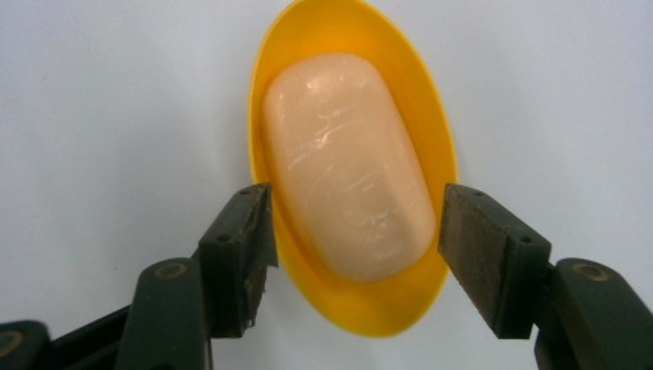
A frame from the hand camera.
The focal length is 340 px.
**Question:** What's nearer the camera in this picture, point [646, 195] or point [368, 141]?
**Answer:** Point [368, 141]

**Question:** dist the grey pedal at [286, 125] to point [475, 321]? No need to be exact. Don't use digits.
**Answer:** Not found

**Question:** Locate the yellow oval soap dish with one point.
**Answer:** [371, 310]

